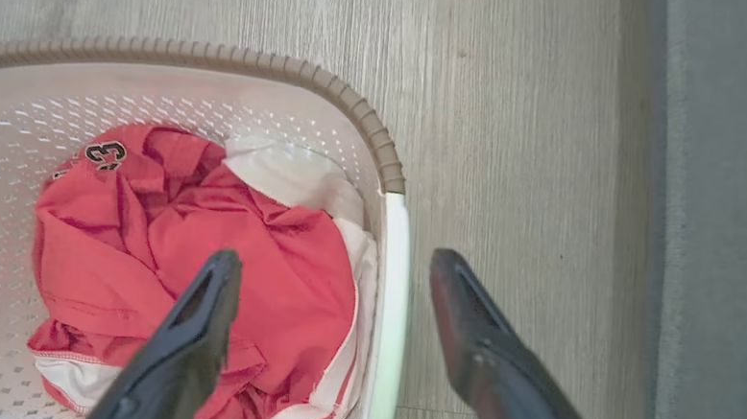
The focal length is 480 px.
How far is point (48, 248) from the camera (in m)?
0.309
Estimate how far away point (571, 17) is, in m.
0.367
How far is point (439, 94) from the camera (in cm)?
37.7
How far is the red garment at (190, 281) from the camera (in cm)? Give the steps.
True size ≈ 21.6 cm
Opposite edges: (36, 206), (334, 352)
Size in pixels = √((334 - 36)² + (352 - 206)²) = 332 px
Depth = focal length × true size / size in pixels = 480 × 21.6 / 332 = 31.2 cm
